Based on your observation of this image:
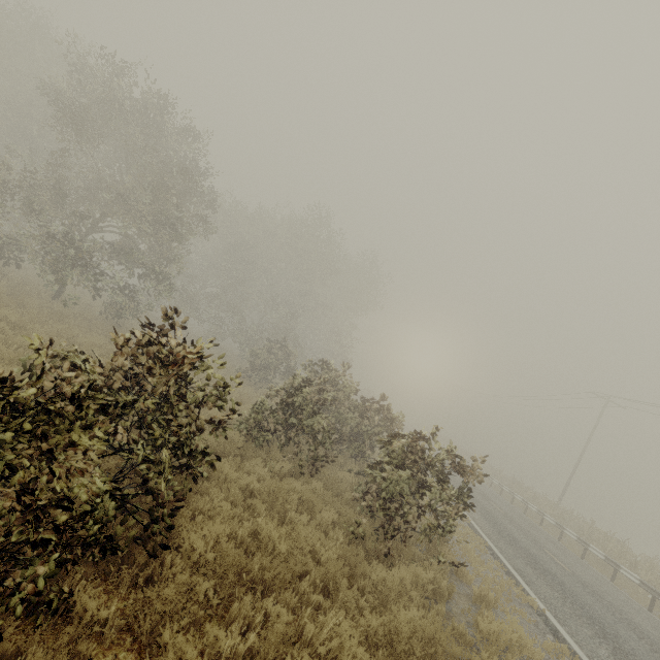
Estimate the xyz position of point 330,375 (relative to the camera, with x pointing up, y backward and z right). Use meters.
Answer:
(-1.92, -13.80, 0.02)

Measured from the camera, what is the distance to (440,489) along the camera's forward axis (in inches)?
295

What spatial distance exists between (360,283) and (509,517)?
2873 centimetres

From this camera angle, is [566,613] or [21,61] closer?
[566,613]

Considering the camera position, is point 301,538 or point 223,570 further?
point 301,538

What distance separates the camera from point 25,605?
10.0 ft

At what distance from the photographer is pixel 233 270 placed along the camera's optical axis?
29016 mm

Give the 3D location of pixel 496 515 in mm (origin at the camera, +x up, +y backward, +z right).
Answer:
(-9387, -16734, 8446)

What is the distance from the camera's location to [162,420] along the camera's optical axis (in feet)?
13.5

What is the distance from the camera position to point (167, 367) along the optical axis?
384cm

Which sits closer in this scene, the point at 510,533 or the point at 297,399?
the point at 297,399

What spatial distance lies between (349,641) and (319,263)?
3092 centimetres

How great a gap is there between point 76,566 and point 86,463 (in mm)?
1810

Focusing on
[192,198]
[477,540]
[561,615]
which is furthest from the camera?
[192,198]

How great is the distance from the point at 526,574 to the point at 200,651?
10.6 m

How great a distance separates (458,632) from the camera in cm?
555

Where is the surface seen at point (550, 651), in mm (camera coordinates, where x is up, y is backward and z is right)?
(-6297, -6469, 4316)

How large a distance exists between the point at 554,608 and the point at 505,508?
1332 cm

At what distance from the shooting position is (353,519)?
738 cm

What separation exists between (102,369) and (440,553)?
26.4 feet

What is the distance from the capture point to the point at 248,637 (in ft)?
11.7

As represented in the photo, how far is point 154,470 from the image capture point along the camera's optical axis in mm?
3967

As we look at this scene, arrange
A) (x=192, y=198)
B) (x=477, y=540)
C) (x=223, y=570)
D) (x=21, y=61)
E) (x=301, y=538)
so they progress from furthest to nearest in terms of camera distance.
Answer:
(x=21, y=61)
(x=192, y=198)
(x=477, y=540)
(x=301, y=538)
(x=223, y=570)
